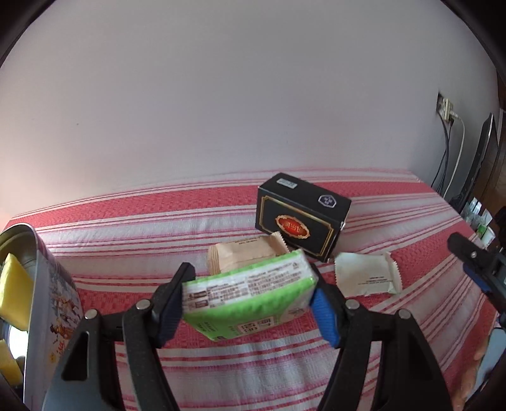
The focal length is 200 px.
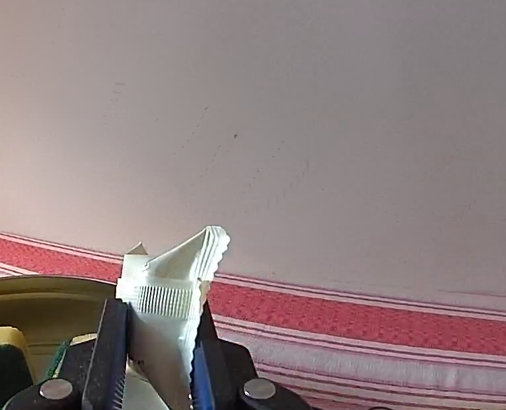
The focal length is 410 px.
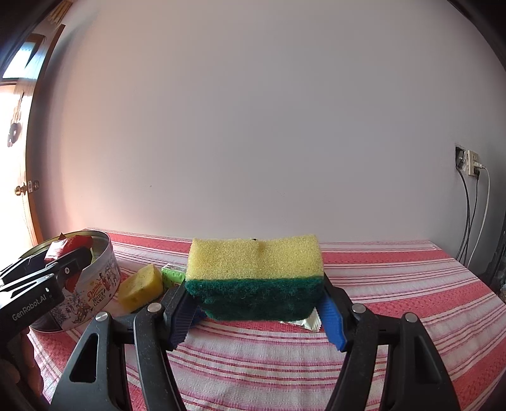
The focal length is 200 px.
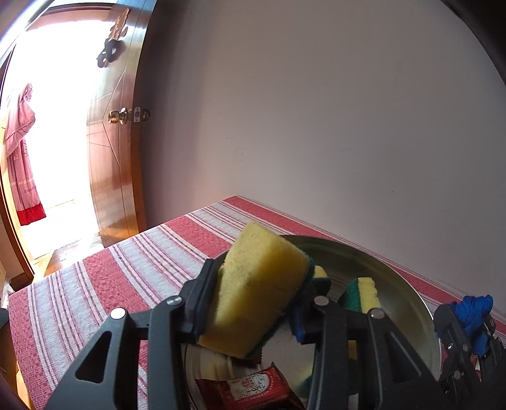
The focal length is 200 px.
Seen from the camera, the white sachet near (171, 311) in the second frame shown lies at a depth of 11.1 cm.
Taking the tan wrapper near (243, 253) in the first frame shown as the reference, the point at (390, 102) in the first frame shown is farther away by 12.7 cm.
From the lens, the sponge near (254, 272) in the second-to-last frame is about 9.3 cm away.
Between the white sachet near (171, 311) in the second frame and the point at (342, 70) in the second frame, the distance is 29.0 cm.
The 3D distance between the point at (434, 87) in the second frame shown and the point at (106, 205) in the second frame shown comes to 35.8 cm.
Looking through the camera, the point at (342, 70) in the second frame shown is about 34.0 cm away.
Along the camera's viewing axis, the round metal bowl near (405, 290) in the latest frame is 16.3 cm out.
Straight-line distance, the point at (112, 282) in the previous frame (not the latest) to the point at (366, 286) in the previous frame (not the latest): 41.3 cm.
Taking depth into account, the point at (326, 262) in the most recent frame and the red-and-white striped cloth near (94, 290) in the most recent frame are 30.6 cm apart.
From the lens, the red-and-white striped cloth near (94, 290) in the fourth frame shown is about 17.4 cm away.
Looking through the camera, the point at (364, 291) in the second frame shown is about 40.7 cm away.
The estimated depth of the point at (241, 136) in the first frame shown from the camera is 29.7 cm.
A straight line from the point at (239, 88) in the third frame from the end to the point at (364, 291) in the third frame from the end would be 23.3 cm long.
